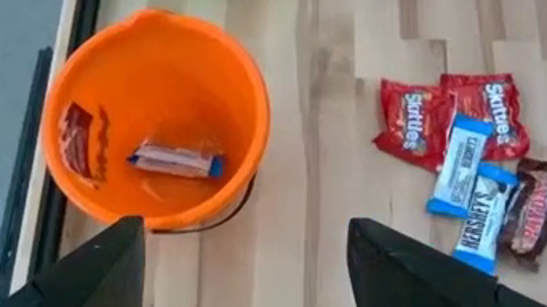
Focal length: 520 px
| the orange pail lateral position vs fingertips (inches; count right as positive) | -2 |
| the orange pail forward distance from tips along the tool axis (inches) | 15 |
